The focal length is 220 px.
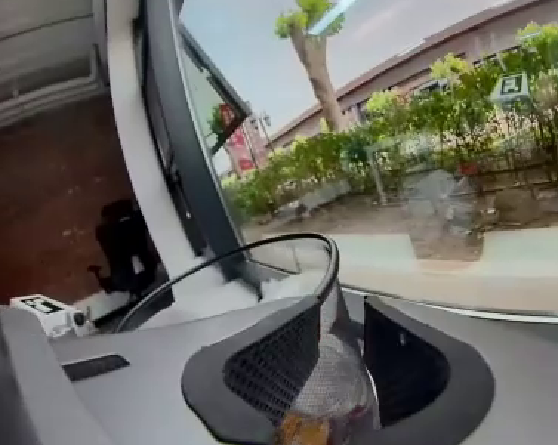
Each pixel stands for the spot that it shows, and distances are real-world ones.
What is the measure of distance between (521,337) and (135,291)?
2401 millimetres

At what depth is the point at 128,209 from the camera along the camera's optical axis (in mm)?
1842

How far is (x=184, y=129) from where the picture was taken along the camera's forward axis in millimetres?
905

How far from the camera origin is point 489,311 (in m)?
0.240

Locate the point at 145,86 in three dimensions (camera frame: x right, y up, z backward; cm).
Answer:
(-104.3, 95.3, -143.5)

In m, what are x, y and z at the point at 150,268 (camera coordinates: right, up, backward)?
(-1.181, -0.431, -2.017)

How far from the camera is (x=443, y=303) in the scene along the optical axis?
314 mm

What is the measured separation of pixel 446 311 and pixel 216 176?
0.935 metres

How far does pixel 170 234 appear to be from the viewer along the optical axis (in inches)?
66.77

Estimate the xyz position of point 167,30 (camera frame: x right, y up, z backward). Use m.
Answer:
(-0.582, 0.863, -0.819)

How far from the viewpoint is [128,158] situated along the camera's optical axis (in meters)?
1.542

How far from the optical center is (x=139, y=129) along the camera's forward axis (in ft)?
5.114

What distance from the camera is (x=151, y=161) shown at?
1.616 m

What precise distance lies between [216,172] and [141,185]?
974mm

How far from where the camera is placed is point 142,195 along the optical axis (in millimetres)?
1604
